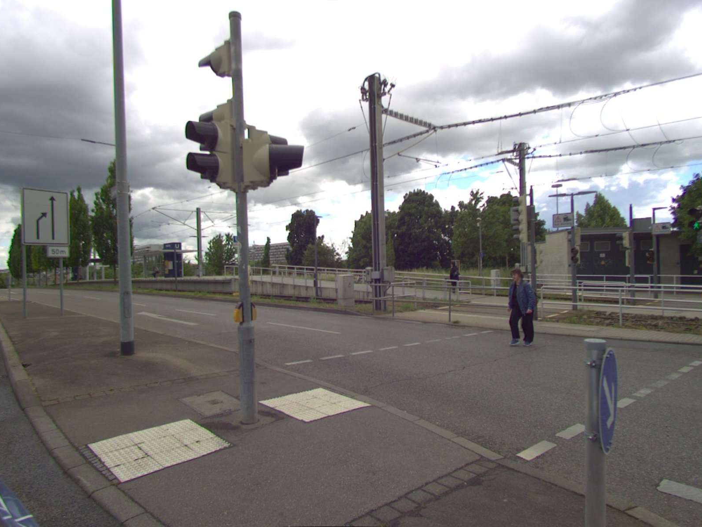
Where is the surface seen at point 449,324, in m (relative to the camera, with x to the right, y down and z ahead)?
(2.70, 1.62, 12.14)

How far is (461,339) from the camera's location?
9.71m

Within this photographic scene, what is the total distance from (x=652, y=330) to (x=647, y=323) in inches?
87.8

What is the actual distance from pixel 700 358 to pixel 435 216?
1734 inches

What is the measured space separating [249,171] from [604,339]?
893 centimetres

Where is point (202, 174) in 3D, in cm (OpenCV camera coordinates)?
(-139, -81, 404)

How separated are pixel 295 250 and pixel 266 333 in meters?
55.7

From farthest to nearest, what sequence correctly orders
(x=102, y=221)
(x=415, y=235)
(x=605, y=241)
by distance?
(x=415, y=235)
(x=102, y=221)
(x=605, y=241)

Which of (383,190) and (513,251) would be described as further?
(513,251)

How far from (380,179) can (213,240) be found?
172 ft

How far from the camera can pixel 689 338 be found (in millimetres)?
9880

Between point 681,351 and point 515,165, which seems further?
point 515,165

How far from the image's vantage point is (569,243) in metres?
28.6

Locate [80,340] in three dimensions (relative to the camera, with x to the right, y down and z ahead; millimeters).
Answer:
(-5164, 1431, 8188)

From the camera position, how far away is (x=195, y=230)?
133 feet

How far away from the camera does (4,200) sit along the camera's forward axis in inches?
470

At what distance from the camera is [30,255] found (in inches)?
2457

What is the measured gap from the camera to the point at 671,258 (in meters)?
28.2

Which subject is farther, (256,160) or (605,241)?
(605,241)

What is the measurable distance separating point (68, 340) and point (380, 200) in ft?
33.2

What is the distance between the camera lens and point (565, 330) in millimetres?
10862

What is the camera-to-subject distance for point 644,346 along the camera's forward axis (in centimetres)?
898

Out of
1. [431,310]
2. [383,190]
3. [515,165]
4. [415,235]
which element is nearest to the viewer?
[383,190]
